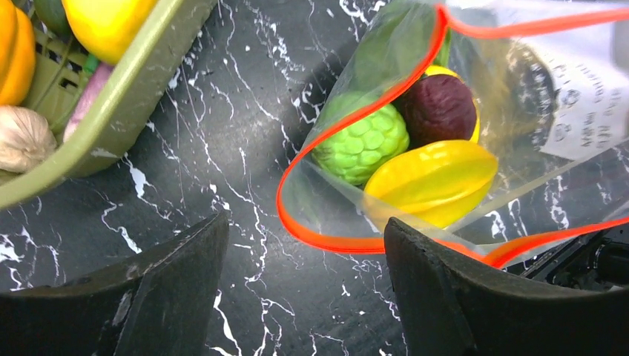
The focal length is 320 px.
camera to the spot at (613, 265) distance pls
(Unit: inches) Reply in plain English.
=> Roughly 17.2 in from the viewpoint.
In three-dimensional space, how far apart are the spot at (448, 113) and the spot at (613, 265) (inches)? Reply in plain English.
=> Approximately 16.6 in.
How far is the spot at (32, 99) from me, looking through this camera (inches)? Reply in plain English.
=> I'd estimate 10.1 in.
